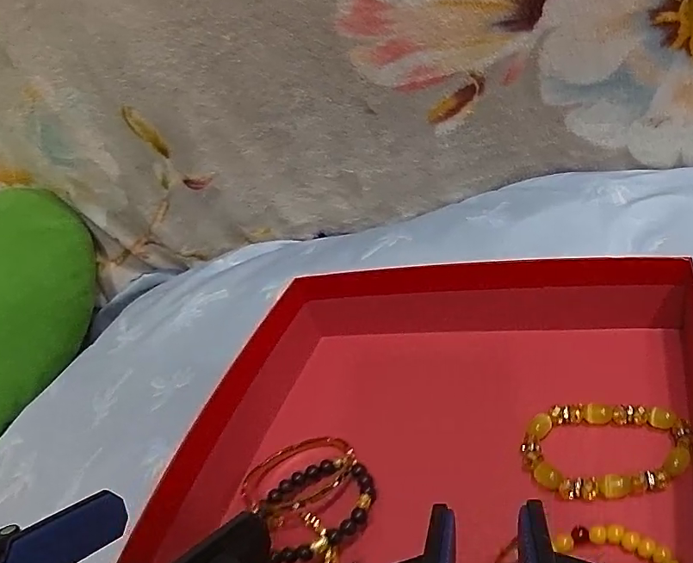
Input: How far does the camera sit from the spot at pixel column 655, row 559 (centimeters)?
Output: 15 cm
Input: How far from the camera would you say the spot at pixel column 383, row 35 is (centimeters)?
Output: 38 cm
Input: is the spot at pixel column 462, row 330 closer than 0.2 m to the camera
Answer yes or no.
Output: no
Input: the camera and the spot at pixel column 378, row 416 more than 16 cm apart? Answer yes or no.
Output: yes
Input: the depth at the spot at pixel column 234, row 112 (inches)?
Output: 18 in
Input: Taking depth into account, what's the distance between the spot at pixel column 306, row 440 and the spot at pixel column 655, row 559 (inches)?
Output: 8 in
